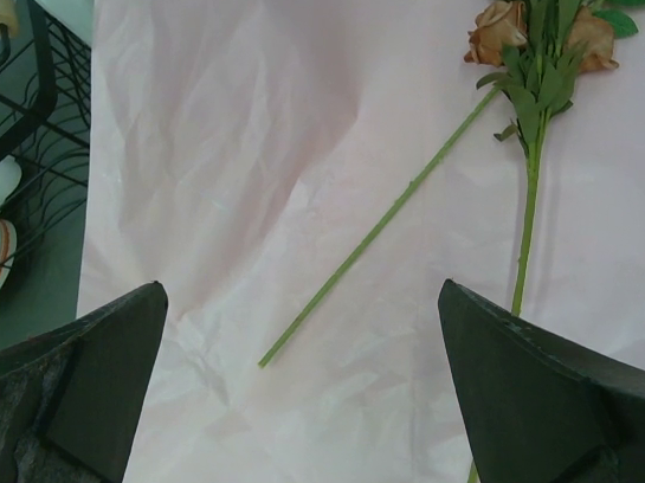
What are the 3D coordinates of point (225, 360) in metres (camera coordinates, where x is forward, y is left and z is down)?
(0.375, 0.078, 0.096)

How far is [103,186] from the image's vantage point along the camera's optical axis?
336mm

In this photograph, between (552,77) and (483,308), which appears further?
(552,77)

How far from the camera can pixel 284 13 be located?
1.173 ft

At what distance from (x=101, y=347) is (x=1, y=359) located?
0.067 ft

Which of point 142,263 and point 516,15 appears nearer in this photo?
point 516,15

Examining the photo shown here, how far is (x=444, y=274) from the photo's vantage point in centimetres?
33.4

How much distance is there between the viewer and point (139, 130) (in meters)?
0.33

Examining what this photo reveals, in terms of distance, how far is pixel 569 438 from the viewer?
0.257ft

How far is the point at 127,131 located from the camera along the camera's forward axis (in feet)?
1.08

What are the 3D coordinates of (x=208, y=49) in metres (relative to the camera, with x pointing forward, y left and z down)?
(0.334, 0.083, -0.141)

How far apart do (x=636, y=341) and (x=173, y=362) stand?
0.33m

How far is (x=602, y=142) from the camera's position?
318 millimetres

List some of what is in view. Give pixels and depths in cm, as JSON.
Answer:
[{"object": "bare stem", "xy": [380, 225], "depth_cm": 36.4}]

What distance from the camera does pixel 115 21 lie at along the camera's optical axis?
0.987ft

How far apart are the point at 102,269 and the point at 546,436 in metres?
0.34

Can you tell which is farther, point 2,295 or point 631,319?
point 2,295

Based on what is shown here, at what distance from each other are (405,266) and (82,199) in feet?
1.22
